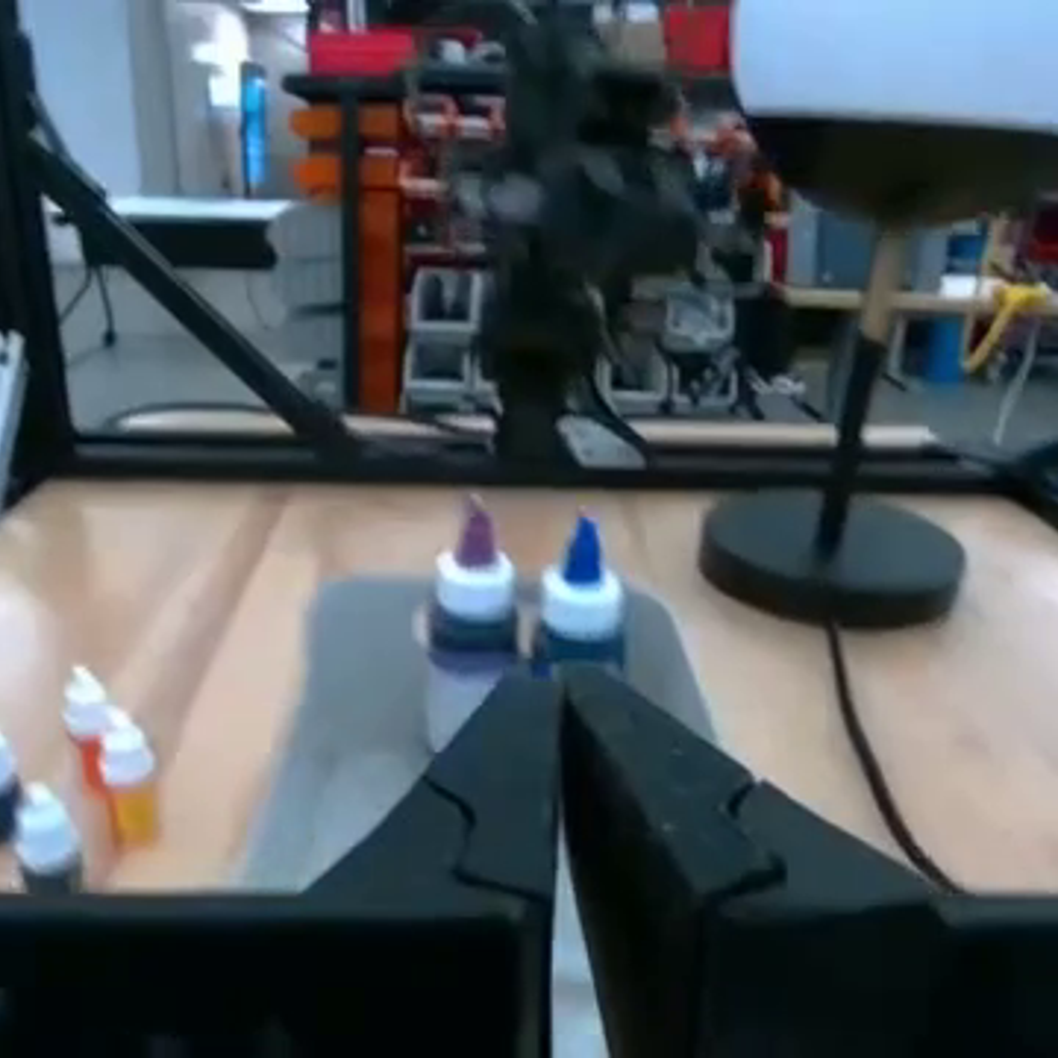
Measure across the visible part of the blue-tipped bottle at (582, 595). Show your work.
True span ~ 2.9 cm
Endpoints: (542, 595), (624, 595)
Apparent span = 624 - 542 = 82 px
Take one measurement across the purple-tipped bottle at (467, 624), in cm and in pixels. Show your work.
True span ~ 3.1 cm
Endpoints: (427, 624), (515, 624)
Apparent span = 515 - 427 = 88 px
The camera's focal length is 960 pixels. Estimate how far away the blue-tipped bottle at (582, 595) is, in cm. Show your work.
Distance from the camera = focal length * true span / apparent span = 960 * 2.9 / 82 = 34.0 cm
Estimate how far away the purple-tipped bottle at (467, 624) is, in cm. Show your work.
Distance from the camera = focal length * true span / apparent span = 960 * 3.1 / 88 = 33.8 cm
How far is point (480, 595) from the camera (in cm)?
33.4
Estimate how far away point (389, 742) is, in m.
0.396
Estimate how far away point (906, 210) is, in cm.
46.8
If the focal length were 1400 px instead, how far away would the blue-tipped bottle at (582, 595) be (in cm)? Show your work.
Distance from the camera = focal length * true span / apparent span = 1400 * 2.9 / 82 = 49.5 cm
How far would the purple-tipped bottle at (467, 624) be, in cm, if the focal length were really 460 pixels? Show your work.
Distance from the camera = focal length * true span / apparent span = 460 * 3.1 / 88 = 16.2 cm
